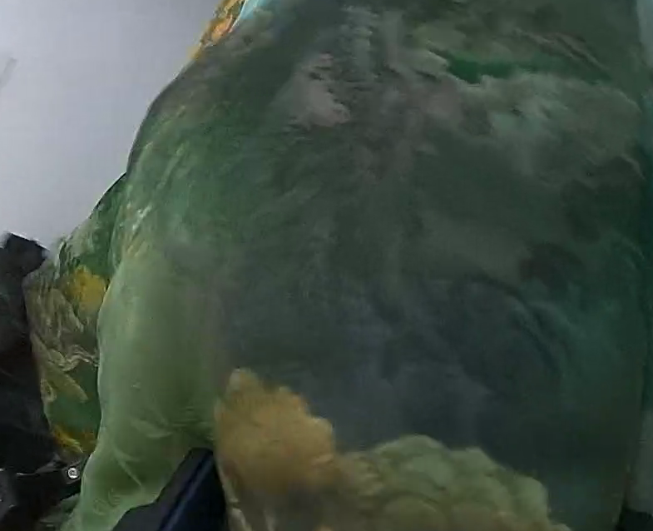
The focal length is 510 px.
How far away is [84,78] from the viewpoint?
1.779m

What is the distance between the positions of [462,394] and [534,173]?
4.2 cm

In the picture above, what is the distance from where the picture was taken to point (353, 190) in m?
0.095

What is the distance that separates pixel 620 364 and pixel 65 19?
2.257 m

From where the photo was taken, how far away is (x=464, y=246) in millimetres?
84

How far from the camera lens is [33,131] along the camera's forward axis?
5.381 ft

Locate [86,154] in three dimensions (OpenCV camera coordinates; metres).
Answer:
(-0.914, -0.430, 1.762)

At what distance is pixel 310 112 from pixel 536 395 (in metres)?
0.072

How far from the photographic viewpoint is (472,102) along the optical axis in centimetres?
9.4

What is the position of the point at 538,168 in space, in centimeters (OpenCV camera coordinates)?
(3.8, -1.8, 8.7)

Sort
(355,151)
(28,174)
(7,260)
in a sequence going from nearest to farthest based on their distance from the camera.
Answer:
(355,151)
(7,260)
(28,174)

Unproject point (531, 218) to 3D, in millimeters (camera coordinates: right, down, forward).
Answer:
(35, -9, 84)

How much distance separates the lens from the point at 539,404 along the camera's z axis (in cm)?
7.4

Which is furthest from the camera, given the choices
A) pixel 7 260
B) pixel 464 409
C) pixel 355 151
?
pixel 7 260

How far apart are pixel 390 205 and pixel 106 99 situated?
2066 millimetres

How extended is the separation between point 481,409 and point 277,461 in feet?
0.118

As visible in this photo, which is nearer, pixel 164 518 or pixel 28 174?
pixel 164 518

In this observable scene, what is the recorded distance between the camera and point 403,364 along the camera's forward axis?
0.080m

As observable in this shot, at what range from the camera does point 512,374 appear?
0.076m

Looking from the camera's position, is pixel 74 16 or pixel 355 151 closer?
pixel 355 151

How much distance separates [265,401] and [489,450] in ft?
0.129

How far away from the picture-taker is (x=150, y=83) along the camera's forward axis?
1963 millimetres

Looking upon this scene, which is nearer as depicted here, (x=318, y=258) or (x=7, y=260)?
(x=318, y=258)
